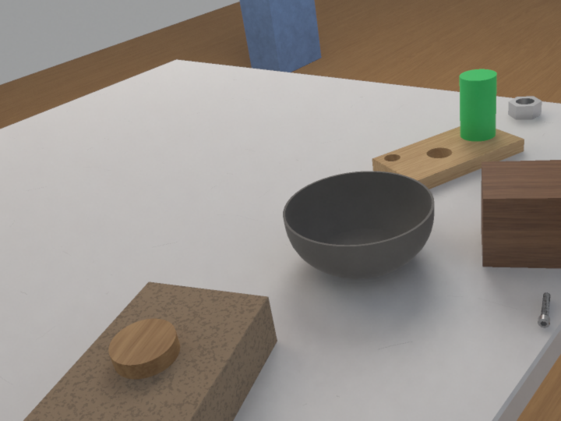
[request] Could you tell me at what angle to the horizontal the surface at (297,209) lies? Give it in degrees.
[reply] 82
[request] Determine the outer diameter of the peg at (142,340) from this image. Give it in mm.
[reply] 43
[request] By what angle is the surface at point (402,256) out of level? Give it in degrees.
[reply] 74
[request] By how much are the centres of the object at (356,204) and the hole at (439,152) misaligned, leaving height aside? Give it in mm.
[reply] 183
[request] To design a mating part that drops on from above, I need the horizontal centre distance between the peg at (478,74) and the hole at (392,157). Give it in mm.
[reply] 102
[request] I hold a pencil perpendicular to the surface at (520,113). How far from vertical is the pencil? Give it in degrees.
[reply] 90
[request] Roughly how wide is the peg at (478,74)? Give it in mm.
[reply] 37
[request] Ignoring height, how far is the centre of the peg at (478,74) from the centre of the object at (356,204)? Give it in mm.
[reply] 239
